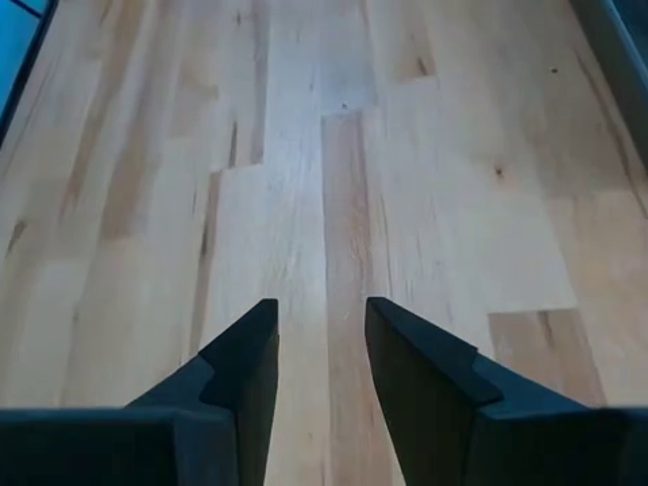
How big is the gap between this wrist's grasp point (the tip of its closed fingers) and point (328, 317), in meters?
0.150

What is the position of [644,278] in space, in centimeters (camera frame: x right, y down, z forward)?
(16.2, 1.8, 23.6)

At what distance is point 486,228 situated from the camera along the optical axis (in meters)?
0.264

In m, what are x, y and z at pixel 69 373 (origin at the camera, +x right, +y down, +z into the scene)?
(-0.168, 0.086, 0.273)

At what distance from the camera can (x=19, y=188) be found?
0.363 meters

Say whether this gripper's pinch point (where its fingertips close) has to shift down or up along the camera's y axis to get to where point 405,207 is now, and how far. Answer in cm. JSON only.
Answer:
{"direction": "up", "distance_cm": 4.1}

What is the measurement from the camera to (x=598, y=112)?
284mm

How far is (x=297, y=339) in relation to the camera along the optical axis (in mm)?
256

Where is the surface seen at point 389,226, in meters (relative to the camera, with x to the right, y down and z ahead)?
(0.040, -0.010, 0.277)

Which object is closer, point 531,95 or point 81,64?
point 531,95

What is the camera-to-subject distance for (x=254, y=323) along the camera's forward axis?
8.5 cm

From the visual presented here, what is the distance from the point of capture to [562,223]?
25.7 centimetres

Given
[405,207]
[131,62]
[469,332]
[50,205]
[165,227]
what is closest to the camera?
[469,332]

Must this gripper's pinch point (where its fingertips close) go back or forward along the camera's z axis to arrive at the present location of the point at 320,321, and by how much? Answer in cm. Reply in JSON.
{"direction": "forward", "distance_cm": 14.8}

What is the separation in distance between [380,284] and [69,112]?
1.119 ft

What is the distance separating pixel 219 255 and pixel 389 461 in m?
0.161

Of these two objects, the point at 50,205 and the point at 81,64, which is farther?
the point at 81,64

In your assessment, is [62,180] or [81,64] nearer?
[62,180]

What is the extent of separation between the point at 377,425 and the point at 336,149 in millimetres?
182

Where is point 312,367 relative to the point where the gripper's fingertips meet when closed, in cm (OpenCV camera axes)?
(-0.7, 5.2, 13.7)

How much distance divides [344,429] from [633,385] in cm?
13.7

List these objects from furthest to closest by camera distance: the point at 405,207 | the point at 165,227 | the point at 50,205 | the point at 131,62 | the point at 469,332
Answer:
the point at 131,62
the point at 50,205
the point at 165,227
the point at 405,207
the point at 469,332

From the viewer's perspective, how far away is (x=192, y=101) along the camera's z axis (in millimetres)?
367

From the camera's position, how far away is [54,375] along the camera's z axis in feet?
0.900

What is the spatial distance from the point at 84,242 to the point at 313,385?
211mm

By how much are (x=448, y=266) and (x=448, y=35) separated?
18.9 centimetres

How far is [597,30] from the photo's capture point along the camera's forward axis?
0.931ft
